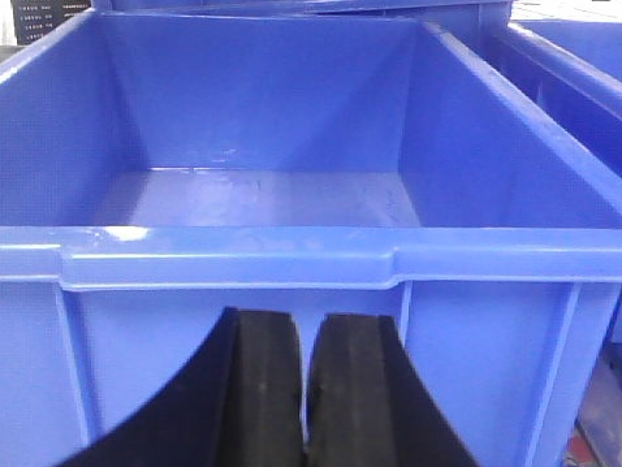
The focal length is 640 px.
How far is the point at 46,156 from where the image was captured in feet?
1.584

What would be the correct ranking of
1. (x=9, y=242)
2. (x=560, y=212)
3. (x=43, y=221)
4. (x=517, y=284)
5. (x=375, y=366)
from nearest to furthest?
(x=375, y=366), (x=9, y=242), (x=517, y=284), (x=560, y=212), (x=43, y=221)

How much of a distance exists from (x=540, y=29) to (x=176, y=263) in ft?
1.828

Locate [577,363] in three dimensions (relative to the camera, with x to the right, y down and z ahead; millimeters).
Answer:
(116, 57, 291)

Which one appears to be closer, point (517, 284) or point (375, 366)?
point (375, 366)

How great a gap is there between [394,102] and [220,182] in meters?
0.206

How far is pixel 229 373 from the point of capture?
0.298ft

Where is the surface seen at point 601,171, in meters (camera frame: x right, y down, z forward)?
(0.140, -0.030, 0.317)

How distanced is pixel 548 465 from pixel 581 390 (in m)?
0.045

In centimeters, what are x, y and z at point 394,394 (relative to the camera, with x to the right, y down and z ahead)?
(1.2, 2.3, 9.2)

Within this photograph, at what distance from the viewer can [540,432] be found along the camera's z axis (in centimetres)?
31.0

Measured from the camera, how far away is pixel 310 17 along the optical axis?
66.0cm

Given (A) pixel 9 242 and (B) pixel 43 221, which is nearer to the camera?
(A) pixel 9 242

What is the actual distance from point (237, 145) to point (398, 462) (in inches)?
25.47

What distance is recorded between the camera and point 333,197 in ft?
2.170

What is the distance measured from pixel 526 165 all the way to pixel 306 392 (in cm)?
31.2

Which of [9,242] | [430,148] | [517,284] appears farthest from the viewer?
[430,148]

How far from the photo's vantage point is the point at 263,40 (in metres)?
0.659

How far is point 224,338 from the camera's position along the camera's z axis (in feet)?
0.335

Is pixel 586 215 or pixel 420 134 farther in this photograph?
pixel 420 134

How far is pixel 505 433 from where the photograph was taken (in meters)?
0.315

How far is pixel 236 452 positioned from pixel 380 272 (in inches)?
6.59

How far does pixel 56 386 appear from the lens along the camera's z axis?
11.17 inches
